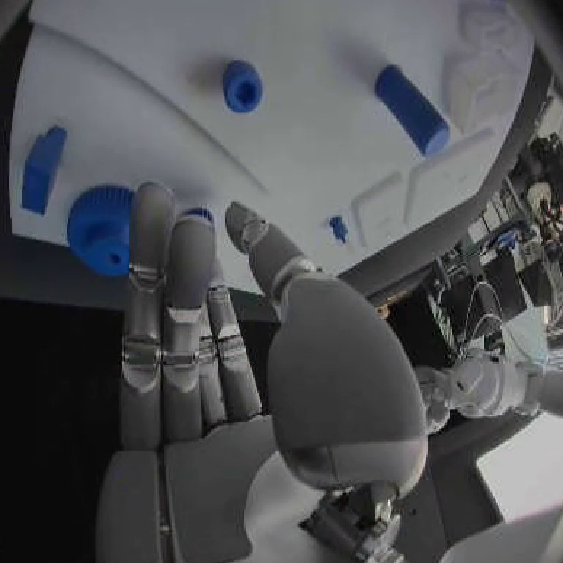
Would you say the spot at pixel x=296, y=163 is behind the blue toothed wheel at x=102, y=230, depth-wise, from the camera's view? Return a boolean. True
Would you say the round blue knob at x=242, y=86 is behind the spot at pixel x=216, y=179, depth-wise, from the camera's view? Return a boolean. False
Would you say the spot at pixel x=141, y=131 is behind the spot at pixel x=266, y=179, depth-wise, from the camera's view? Return a boolean. False
What's the distance between the round blue knob at x=242, y=86 and the blue toothed wheel at x=102, y=230 (centimeters)? Round it. 9 centimeters.
I need to know if the spot at pixel x=115, y=253 is closer than 7 centimeters to the camera. Return a boolean. False
the depth at the spot at pixel x=319, y=147 (centimeters)? Round it. 11 centimeters.
